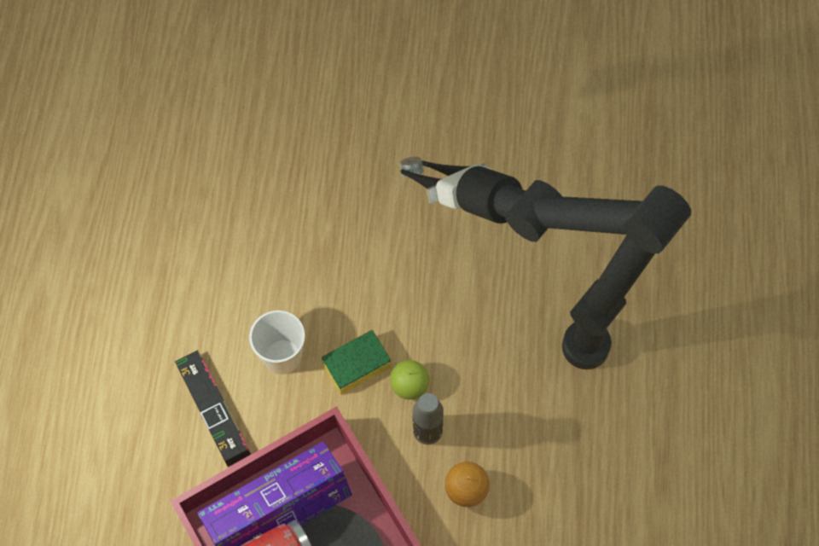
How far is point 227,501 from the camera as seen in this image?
85.79 inches

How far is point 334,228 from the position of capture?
2.45 metres

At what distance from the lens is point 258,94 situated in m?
2.56

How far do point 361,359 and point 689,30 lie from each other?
2.929ft

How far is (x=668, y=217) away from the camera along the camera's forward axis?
1.80m

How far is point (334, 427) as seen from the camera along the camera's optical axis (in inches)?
90.64

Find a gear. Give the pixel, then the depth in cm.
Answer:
(412, 165), 224.2 cm

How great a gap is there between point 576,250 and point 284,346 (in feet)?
1.74

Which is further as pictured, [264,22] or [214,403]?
[264,22]

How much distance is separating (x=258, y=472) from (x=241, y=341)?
0.756 feet

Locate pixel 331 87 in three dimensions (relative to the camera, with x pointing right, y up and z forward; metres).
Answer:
(-0.143, 0.339, 2.560)

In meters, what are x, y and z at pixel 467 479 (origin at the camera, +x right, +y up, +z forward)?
(0.091, -0.325, 2.205)

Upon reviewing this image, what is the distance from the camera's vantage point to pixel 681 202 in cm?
181.0

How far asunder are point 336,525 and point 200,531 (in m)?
0.22

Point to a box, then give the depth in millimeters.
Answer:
[278, 498], 2164 millimeters

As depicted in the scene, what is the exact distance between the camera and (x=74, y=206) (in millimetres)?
2469

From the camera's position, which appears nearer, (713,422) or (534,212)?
(534,212)

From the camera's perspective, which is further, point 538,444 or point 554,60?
point 554,60

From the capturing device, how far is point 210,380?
2.30 metres
